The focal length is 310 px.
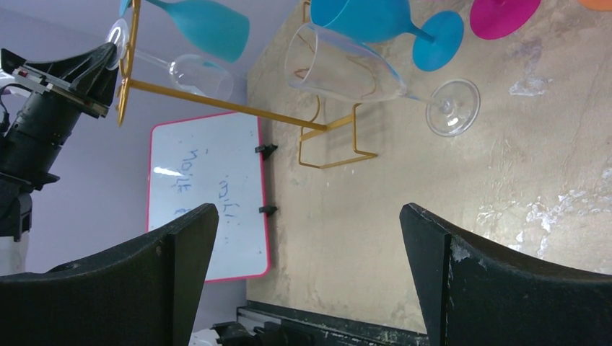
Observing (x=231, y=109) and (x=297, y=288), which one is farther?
(x=297, y=288)

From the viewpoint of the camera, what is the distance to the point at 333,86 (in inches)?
10.29

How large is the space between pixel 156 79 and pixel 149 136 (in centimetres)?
18.1

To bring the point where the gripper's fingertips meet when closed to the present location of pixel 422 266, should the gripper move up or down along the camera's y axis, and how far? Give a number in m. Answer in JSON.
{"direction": "down", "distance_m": 0.020}

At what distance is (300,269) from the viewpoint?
0.627 metres

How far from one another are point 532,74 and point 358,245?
0.312 meters

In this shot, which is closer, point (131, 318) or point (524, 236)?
point (131, 318)

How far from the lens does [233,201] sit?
74.6 cm

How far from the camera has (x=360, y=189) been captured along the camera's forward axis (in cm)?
49.5

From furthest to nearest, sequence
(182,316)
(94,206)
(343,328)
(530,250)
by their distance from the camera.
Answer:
1. (94,206)
2. (343,328)
3. (530,250)
4. (182,316)

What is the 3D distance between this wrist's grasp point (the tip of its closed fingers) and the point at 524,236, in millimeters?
251

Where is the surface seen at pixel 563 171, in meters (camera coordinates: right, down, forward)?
(0.220, -0.006, 0.271)

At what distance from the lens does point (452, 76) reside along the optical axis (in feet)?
1.227

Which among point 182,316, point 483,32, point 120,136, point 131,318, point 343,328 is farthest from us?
point 120,136

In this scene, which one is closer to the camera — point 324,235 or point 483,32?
point 483,32

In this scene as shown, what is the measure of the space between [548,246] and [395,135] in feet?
0.749

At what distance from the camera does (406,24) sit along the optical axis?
13.49 inches

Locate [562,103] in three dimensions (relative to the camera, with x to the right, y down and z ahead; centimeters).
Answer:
(22.4, -6.7, 27.6)

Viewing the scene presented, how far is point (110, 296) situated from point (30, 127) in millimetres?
460

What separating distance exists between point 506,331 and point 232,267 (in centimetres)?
69.1

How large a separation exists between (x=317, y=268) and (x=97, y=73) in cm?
45.6

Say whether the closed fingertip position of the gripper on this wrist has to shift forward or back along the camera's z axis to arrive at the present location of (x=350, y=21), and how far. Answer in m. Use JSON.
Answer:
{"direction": "forward", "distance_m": 0.151}

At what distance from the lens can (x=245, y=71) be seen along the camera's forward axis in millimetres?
1035

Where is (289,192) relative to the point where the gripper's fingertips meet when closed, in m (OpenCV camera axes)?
(-0.049, 0.017, 0.546)

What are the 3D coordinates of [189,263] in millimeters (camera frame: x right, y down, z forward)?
(-45, 32, 116)

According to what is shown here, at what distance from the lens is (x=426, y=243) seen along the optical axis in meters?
0.118

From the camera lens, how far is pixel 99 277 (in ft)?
0.222
